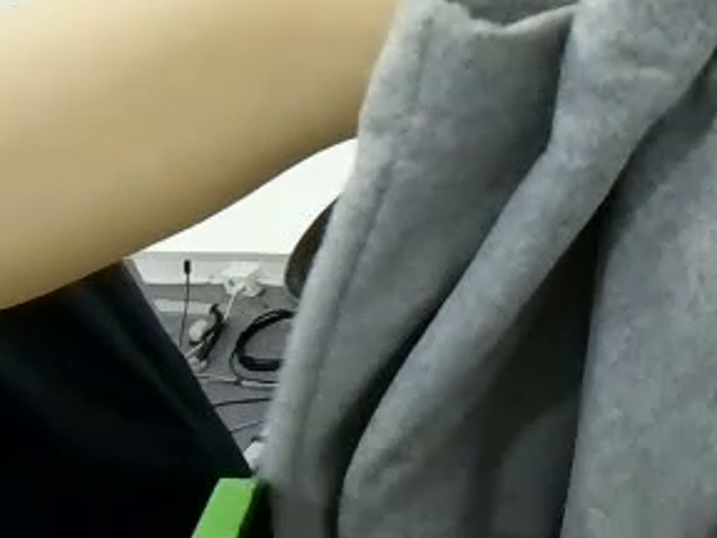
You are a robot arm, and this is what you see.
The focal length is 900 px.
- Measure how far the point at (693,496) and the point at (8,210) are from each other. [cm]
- Approx. 16.2cm
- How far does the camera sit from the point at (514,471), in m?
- Approx. 0.135m
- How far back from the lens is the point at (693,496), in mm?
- Approx. 117mm
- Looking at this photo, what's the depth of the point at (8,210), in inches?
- Approx. 8.0in
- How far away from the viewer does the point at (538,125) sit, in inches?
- Approx. 4.5in
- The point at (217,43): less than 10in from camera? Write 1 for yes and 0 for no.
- 1
